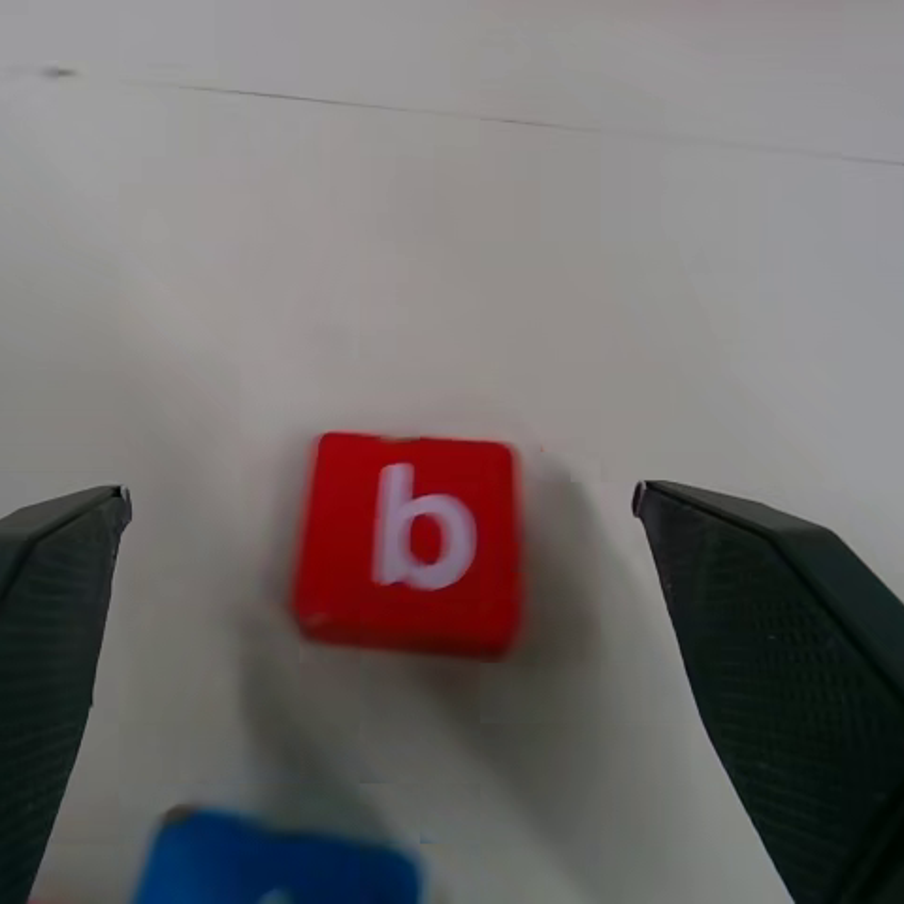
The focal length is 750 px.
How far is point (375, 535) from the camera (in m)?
0.11
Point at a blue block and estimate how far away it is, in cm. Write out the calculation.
Position in the image: (277, 869)
Endpoints: (145, 855), (411, 855)
Span in pixels = 411 - 145 = 266 px
Real span ~ 3.3 cm
Distance from the camera = focal length * real span / span in pixels = 750 * 3.3 / 266 = 9.3 cm
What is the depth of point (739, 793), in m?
0.08
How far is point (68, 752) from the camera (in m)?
0.08
